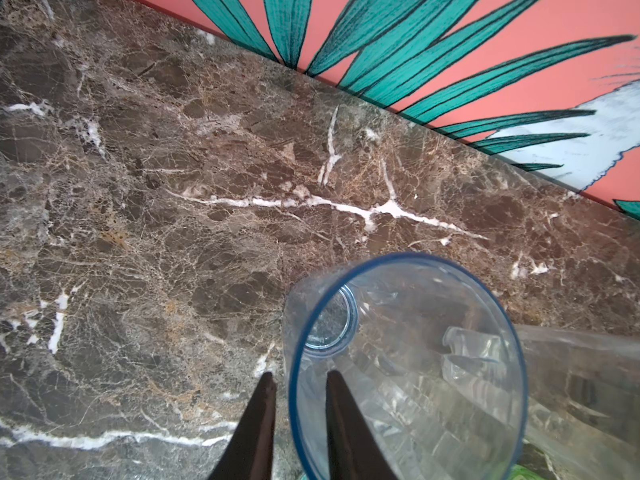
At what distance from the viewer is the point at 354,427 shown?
2.75 inches

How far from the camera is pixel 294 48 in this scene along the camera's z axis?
0.772 ft

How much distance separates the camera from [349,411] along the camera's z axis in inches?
2.94

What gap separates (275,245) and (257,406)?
0.507 feet

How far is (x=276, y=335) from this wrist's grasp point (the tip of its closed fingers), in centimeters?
12.8

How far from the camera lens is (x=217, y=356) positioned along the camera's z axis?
0.20 m

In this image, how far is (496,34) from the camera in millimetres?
190

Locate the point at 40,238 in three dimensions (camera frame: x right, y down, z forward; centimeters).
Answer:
(-20.7, -0.1, 18.2)

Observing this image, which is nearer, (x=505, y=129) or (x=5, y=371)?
(x=5, y=371)

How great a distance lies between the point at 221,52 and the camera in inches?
8.94

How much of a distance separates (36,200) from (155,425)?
0.587ft

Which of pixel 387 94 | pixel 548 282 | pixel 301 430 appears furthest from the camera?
pixel 548 282

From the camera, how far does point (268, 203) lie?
0.23 meters

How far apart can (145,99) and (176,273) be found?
13.7cm

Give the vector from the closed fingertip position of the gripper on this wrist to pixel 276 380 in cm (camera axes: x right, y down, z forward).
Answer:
(-2.7, 5.6, 11.9)

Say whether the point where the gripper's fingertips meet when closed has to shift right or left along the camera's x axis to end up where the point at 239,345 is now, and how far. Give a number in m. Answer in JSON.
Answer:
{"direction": "left", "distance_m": 0.056}

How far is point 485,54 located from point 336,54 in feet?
0.37

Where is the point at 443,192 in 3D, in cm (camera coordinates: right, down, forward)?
(11.6, -4.3, 26.6)

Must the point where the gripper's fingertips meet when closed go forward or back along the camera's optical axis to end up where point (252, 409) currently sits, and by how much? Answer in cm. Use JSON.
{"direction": "back", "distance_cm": 2.1}

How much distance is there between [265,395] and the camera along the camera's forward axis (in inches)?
3.12

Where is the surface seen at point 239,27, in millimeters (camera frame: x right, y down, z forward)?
(-72, -177, 229)

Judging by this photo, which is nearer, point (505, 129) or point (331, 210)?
point (331, 210)

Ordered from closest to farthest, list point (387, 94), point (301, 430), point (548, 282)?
point (301, 430) → point (387, 94) → point (548, 282)

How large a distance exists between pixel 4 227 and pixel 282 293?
0.21m

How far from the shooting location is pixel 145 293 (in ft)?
0.64

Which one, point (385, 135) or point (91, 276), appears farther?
point (385, 135)

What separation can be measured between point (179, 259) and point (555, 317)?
0.35 meters
